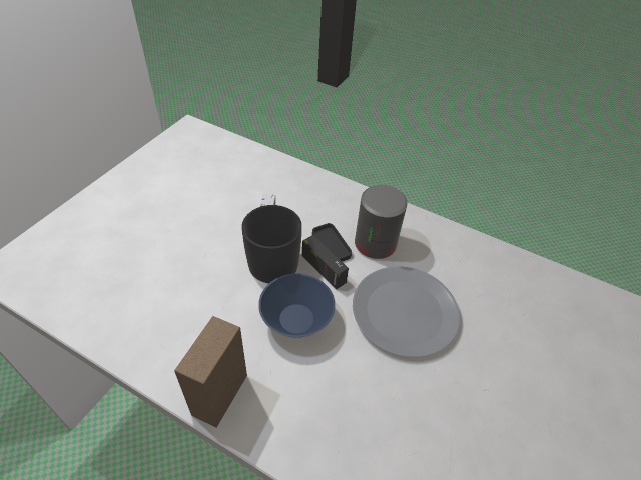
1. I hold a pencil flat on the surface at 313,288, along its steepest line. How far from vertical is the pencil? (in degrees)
Approx. 33°.
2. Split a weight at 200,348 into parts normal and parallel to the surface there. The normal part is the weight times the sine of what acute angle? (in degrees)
Approx. 90°.
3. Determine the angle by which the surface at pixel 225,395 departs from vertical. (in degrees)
Approx. 0°.
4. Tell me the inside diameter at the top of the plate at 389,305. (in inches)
Approx. 6 inches.
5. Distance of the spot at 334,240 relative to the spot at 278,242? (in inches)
Approx. 4 inches.
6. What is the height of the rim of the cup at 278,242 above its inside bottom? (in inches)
Approx. 3 inches.
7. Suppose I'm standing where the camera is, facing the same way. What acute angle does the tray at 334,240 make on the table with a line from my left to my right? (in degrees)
Approx. 63°.
